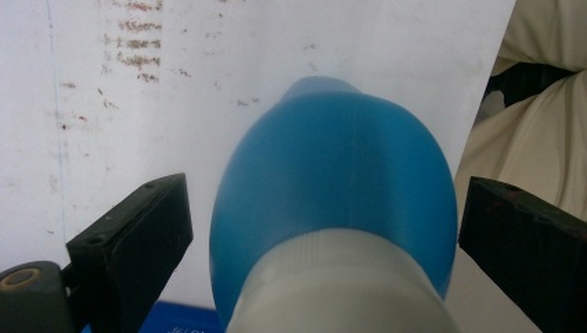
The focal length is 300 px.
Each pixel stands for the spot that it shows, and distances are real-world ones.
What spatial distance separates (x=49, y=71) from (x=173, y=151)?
104 millimetres

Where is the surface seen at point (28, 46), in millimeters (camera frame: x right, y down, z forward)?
(-187, -85, 210)

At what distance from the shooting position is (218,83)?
0.212 m

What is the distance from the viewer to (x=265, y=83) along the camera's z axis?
8.32 inches

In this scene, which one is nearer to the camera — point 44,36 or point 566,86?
point 44,36

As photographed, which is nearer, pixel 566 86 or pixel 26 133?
pixel 26 133

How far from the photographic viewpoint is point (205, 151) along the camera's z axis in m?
0.226

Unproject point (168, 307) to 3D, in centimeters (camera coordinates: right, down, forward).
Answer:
(-10.9, 12.2, 26.0)

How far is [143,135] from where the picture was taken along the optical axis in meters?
0.224

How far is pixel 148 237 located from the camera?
0.242 ft

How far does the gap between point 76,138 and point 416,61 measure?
25.5cm

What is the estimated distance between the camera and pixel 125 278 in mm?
64

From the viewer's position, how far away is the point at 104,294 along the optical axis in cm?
6.0

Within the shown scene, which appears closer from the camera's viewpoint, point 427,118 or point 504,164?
point 427,118

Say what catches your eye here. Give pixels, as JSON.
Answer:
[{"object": "bottle", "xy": [332, 182]}]

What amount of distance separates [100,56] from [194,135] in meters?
0.084

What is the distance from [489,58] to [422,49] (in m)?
0.045

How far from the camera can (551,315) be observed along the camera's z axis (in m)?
0.066
